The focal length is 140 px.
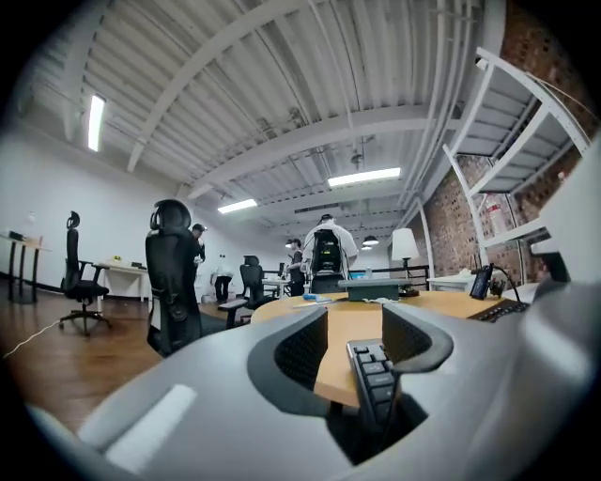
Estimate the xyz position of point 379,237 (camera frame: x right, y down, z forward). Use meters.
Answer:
(3.087, -0.082, 5.290)

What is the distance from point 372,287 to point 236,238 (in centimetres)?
477.0

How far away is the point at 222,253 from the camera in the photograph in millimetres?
4033

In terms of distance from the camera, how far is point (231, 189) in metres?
3.395

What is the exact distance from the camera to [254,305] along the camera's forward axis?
6.640 ft

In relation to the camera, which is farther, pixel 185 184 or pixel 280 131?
pixel 185 184

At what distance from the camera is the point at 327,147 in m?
2.220

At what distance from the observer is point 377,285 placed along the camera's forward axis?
0.595 meters

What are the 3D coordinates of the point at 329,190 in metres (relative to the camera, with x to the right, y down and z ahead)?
(0.676, -1.277, 3.535)

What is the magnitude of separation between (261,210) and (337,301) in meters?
4.077

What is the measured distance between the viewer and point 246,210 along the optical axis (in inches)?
175.40

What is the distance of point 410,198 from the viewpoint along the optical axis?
114.92 inches

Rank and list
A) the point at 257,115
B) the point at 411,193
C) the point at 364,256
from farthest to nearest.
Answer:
the point at 364,256 > the point at 411,193 > the point at 257,115

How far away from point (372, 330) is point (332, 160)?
283.9cm

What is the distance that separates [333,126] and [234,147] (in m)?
1.741

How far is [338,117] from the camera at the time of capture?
1604mm

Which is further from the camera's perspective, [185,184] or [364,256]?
[364,256]

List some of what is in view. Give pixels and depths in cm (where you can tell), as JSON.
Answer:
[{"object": "brick wall", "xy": [460, 217]}, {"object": "desk lamp", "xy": [404, 249], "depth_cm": 70.6}]
